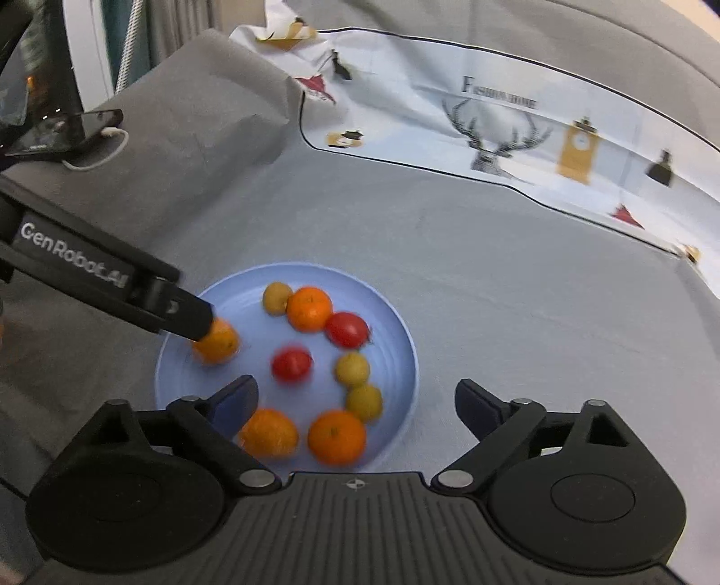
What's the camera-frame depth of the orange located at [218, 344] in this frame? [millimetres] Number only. 233
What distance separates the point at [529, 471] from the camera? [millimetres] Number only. 55
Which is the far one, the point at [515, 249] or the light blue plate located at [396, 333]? point at [515, 249]
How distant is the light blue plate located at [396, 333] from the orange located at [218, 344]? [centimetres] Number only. 13.5
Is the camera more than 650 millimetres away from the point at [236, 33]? no
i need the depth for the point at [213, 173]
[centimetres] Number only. 33.7
